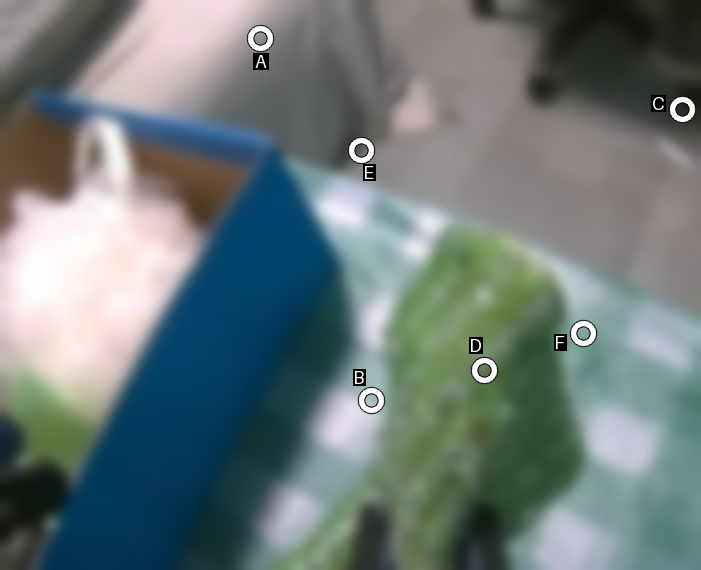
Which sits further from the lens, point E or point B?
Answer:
point E
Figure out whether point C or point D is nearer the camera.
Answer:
point D
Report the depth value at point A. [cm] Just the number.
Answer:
101
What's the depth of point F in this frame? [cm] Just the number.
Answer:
31
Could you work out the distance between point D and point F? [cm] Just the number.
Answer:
23
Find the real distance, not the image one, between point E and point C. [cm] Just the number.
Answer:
69
